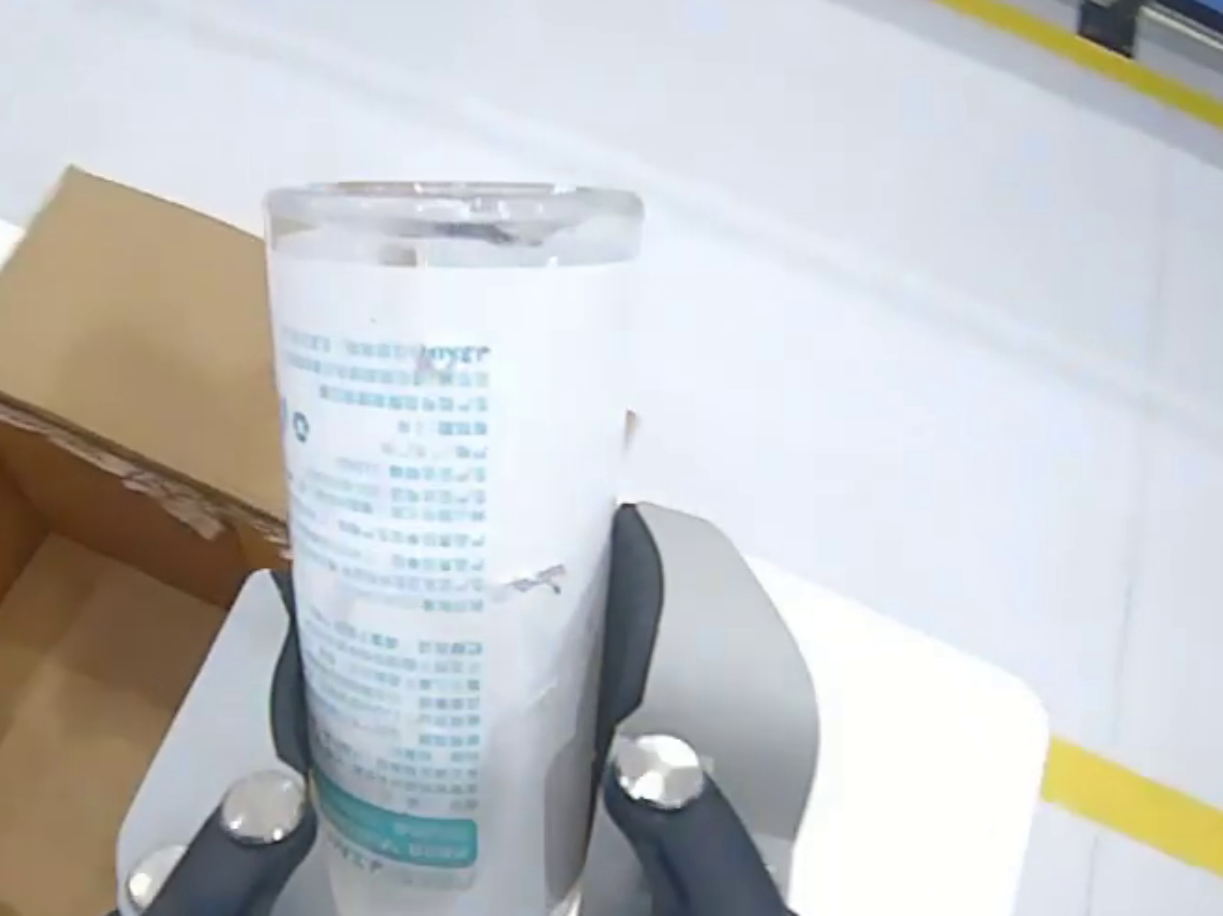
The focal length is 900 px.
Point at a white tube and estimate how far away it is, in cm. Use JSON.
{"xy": [447, 324], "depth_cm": 8.4}
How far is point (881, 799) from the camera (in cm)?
53.8
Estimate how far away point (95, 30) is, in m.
1.521
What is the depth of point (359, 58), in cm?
157.5
